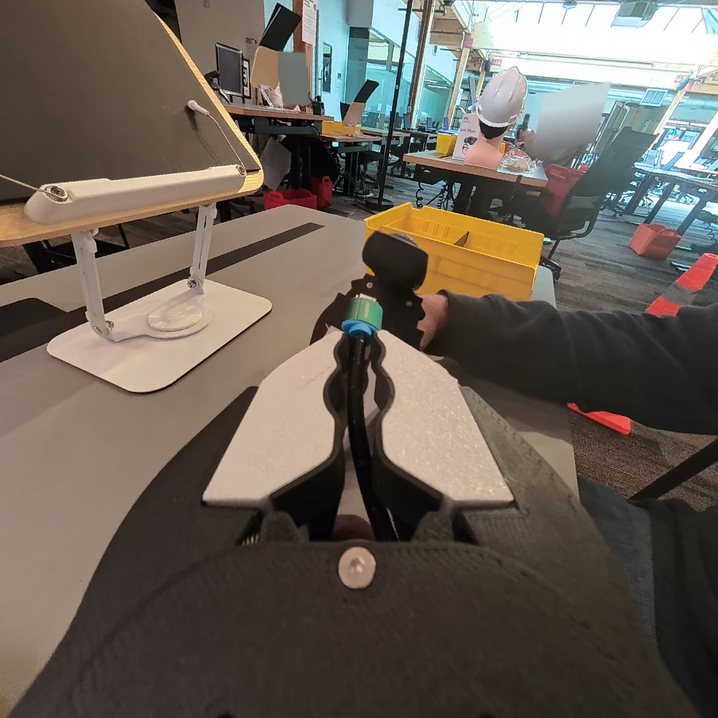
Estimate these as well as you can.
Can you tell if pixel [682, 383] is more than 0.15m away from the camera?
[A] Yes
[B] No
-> A
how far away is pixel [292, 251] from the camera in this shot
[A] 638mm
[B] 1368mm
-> A
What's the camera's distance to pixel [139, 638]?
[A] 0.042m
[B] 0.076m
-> A
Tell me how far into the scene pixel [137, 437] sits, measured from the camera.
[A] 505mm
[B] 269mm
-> B
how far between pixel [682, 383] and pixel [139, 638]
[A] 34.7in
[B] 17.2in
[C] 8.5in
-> B
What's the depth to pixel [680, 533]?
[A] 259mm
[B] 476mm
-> A
